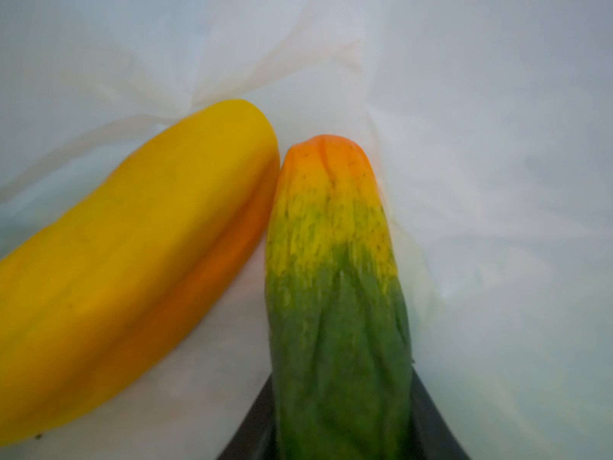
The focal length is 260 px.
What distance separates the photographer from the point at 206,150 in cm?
9.1

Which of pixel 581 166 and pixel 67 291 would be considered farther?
pixel 581 166

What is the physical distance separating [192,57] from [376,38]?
5.67 inches

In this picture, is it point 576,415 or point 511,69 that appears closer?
point 576,415

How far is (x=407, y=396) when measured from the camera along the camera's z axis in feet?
0.204

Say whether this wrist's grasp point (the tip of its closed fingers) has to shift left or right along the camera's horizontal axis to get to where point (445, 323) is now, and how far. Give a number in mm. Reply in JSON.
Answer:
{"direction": "right", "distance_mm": 48}

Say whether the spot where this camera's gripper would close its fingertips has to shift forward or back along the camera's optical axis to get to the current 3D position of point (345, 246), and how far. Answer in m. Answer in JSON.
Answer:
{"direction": "back", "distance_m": 0.020}

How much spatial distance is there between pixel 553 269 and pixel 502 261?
23 millimetres

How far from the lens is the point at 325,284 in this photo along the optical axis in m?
0.072

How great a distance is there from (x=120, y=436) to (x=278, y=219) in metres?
0.093

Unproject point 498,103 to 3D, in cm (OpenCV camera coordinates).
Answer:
(12.9, -8.0, 15.6)

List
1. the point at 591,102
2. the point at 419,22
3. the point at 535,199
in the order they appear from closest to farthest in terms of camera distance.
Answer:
1. the point at 535,199
2. the point at 591,102
3. the point at 419,22

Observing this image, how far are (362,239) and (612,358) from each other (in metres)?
0.117

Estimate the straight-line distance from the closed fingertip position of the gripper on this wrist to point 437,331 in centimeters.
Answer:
4.5

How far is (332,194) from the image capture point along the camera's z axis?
8.3 cm

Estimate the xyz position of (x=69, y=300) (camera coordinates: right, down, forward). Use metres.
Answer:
(-0.057, 0.016, 0.071)

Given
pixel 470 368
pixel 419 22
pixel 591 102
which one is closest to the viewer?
pixel 470 368

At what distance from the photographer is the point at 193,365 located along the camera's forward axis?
109mm

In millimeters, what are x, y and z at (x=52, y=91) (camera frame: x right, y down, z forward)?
(-171, -89, 195)

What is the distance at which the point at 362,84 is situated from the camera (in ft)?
0.568

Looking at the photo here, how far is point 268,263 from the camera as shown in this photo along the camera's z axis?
80 mm

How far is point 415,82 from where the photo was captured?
0.560ft

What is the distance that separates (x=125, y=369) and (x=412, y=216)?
129 mm

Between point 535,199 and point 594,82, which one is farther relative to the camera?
point 594,82

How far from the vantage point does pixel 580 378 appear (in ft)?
0.293

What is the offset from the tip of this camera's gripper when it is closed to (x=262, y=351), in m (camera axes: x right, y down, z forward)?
(-0.028, -0.002, 0.013)

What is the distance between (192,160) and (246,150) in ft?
0.059
